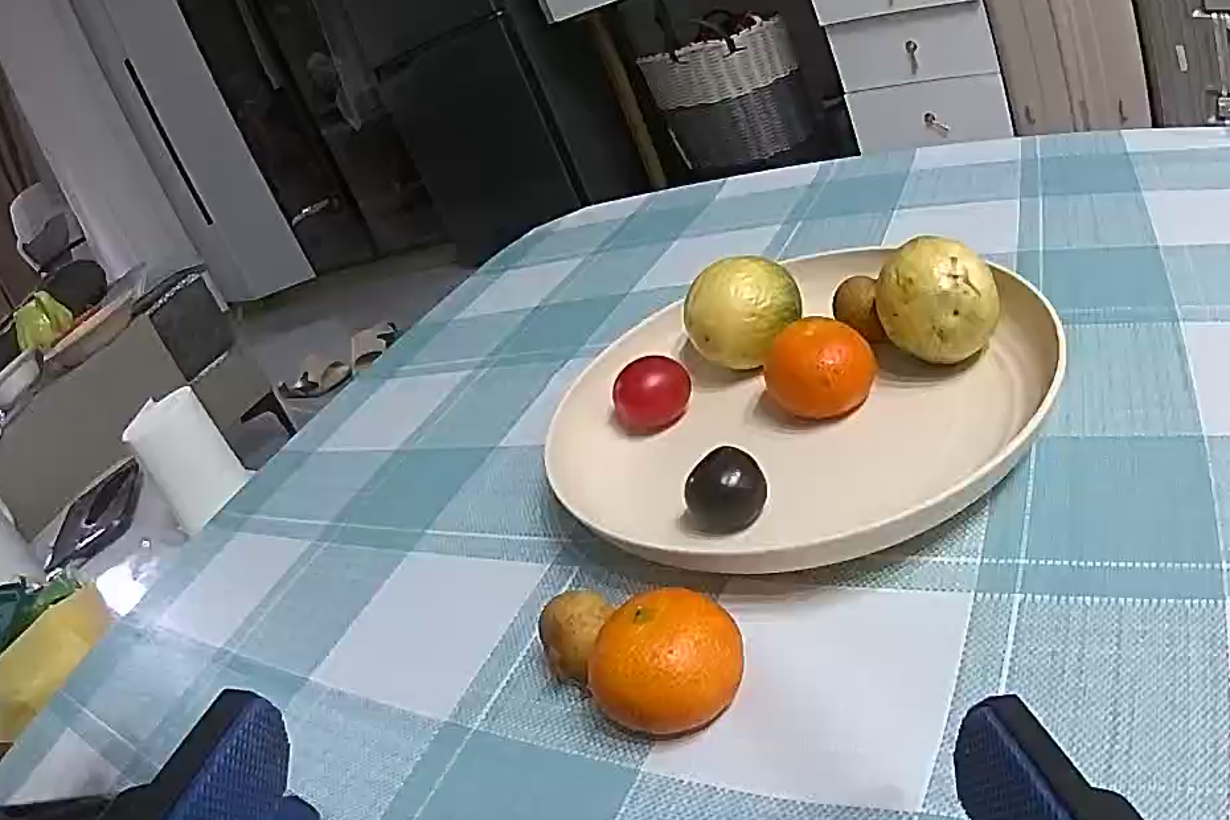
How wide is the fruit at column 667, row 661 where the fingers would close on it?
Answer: 4.5 cm.
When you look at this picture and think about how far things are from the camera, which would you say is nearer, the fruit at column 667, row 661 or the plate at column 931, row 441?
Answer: The fruit.
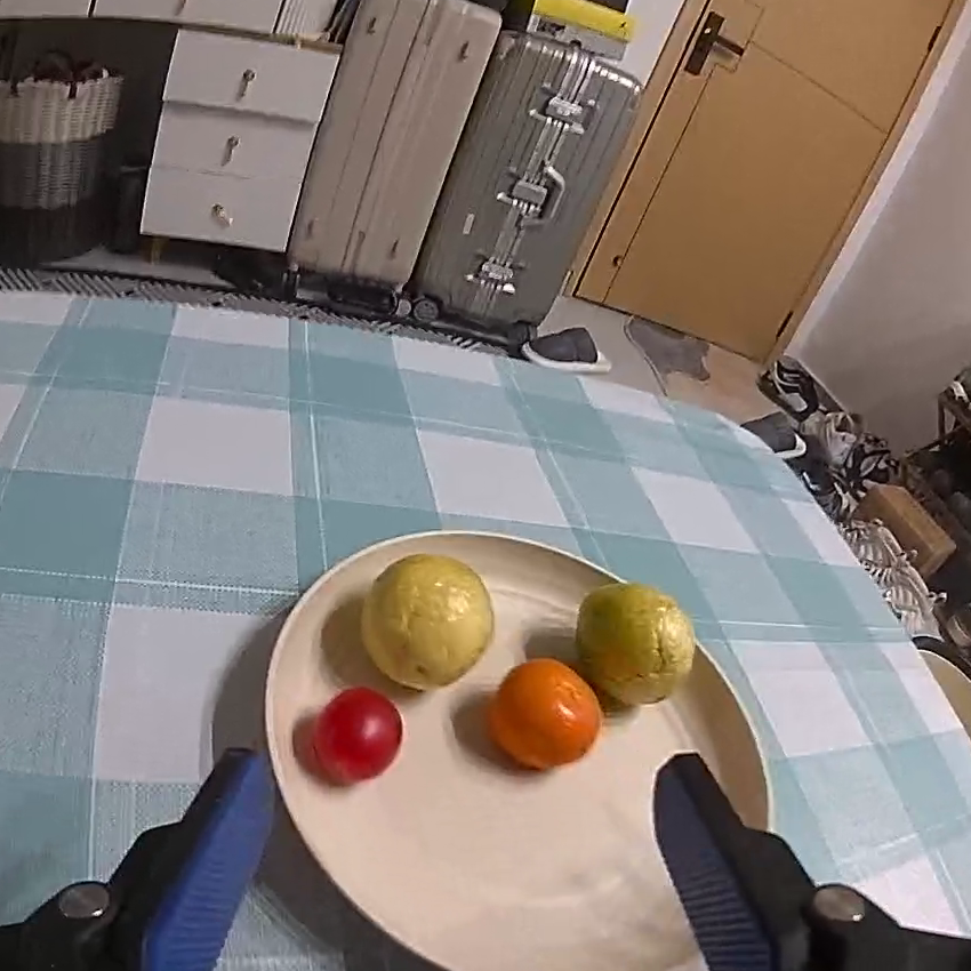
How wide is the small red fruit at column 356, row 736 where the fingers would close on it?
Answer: 4.1 cm.
